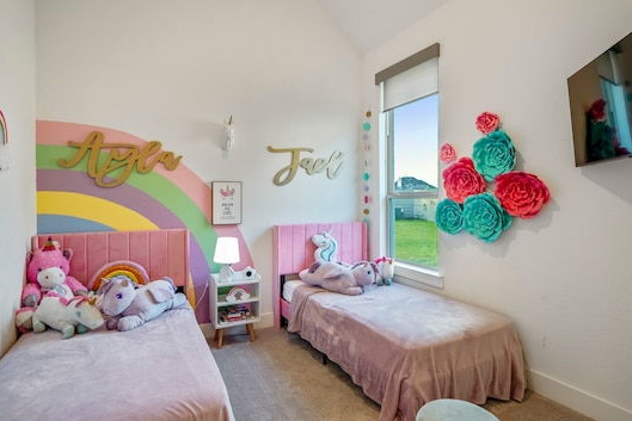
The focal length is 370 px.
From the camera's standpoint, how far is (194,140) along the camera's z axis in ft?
10.3

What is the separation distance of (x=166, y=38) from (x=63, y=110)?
0.96m

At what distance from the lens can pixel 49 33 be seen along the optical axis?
8.82 feet

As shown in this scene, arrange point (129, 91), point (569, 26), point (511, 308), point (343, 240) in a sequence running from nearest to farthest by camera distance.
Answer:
point (569, 26)
point (511, 308)
point (129, 91)
point (343, 240)

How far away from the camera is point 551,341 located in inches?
85.6

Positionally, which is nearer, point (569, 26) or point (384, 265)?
point (569, 26)

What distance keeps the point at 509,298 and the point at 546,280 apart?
0.96ft

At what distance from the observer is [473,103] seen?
2641 millimetres

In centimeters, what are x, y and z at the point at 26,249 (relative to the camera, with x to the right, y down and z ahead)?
(-187, 25, 246)

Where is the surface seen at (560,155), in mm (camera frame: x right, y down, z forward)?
(1455, -327, 2109)

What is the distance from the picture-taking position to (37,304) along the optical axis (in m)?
2.31

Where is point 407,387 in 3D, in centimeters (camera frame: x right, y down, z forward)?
(47, 90, 186)

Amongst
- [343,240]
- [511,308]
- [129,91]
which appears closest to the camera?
[511,308]

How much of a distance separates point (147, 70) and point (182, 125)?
49cm

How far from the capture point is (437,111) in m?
2.99

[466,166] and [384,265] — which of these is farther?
[384,265]

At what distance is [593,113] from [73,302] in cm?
303

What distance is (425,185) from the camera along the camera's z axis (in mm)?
3254

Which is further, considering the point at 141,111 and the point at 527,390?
the point at 141,111

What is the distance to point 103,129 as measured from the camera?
285 cm

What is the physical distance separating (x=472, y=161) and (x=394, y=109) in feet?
3.87

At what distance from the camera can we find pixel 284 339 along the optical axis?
317cm

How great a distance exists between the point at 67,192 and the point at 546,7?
3.45 meters
